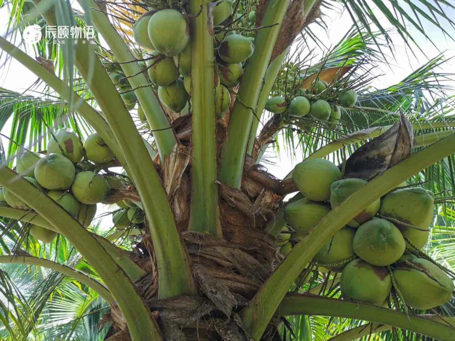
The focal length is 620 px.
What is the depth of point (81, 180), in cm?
279.6
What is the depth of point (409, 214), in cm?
238.9
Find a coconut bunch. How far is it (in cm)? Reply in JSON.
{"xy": [315, 102], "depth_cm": 323.7}
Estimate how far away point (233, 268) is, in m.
2.55
